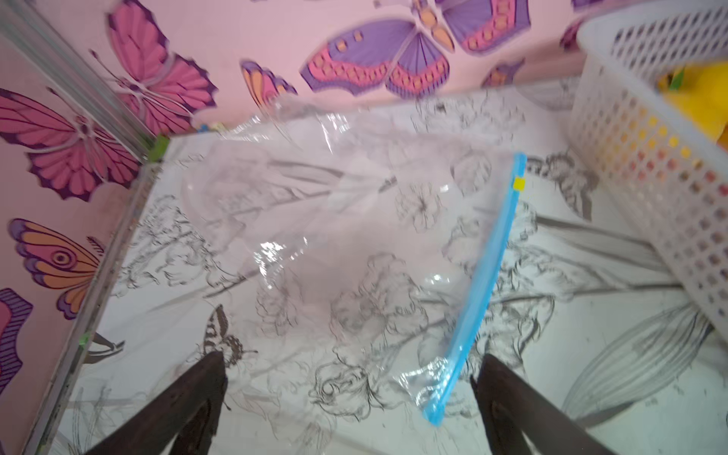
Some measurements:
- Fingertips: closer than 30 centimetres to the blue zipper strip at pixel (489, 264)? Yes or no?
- yes
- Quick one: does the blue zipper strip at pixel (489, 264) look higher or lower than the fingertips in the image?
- higher
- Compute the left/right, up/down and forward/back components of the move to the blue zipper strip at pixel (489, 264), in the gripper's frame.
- right: 13.3 centimetres / down: 5.7 centimetres / forward: 14.1 centimetres
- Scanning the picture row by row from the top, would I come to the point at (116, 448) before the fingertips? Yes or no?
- no
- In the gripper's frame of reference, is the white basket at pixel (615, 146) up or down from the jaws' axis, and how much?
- up: 4.1 centimetres
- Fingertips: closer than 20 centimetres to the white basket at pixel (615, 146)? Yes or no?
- no
